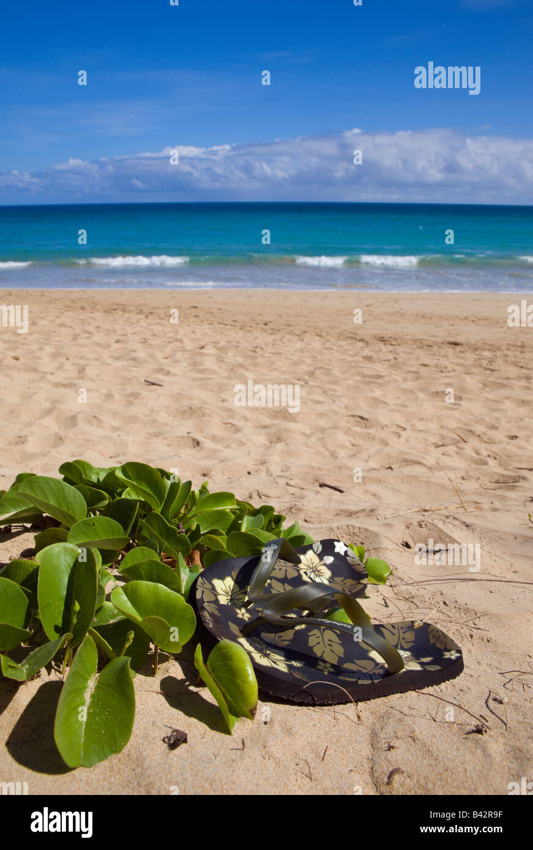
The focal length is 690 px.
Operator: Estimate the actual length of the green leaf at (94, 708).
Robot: 0.09 meters.
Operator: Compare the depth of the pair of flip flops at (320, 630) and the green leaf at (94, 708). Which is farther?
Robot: The pair of flip flops.
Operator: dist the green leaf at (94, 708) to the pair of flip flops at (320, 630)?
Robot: 0.24 meters.
